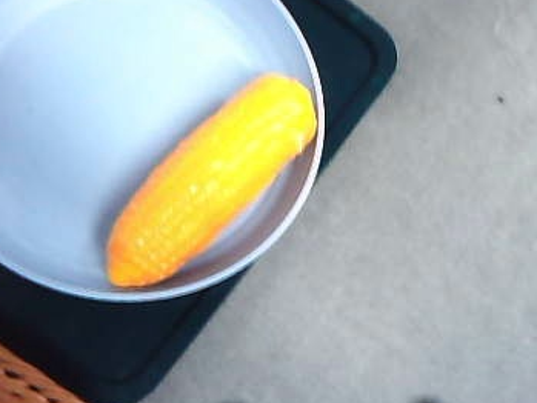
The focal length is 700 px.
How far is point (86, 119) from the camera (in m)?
0.380
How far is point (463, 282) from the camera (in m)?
0.410
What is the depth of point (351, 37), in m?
0.422
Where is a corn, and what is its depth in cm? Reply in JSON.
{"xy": [214, 176], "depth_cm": 34.5}
